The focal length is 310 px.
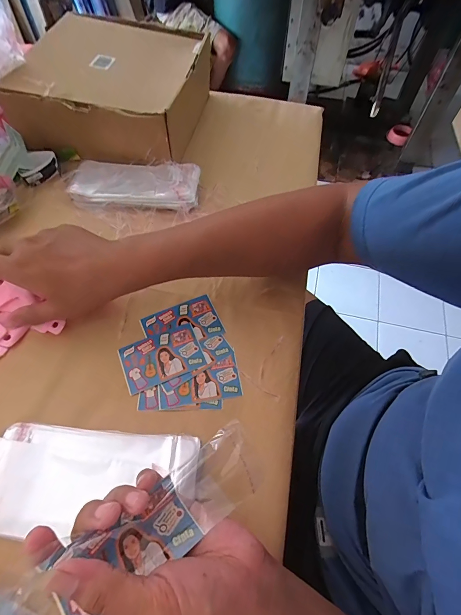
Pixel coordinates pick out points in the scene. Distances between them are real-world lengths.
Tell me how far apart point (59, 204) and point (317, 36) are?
1.799 m

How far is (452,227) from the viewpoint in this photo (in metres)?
0.245

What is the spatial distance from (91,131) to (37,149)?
10.3 cm

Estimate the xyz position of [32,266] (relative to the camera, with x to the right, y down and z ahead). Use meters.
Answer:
(-0.188, -0.038, 0.300)

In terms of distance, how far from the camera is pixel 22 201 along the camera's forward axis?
0.498m

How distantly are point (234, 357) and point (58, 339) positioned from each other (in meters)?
0.208

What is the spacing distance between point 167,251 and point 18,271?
0.140 meters

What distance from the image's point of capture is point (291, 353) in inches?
14.42

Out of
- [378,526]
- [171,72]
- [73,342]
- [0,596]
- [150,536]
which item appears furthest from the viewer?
[171,72]

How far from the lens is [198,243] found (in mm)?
334

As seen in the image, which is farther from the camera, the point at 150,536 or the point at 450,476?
the point at 450,476

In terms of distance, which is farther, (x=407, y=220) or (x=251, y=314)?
(x=251, y=314)

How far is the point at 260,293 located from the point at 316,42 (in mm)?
1888

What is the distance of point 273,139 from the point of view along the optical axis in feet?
2.271

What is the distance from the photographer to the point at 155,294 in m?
0.397

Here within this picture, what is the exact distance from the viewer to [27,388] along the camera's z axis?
339mm

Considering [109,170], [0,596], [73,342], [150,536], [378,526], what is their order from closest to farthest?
[150,536], [0,596], [378,526], [73,342], [109,170]

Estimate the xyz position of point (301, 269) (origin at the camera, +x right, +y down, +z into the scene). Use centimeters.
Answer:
(8.3, -4.3, 36.3)

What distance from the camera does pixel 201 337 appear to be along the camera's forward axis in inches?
14.66

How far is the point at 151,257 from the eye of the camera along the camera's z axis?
31.5cm

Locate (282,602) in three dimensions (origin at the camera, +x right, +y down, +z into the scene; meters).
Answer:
(0.035, 0.200, 0.197)

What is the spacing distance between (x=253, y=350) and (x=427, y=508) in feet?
0.703

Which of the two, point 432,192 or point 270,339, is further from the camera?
point 270,339
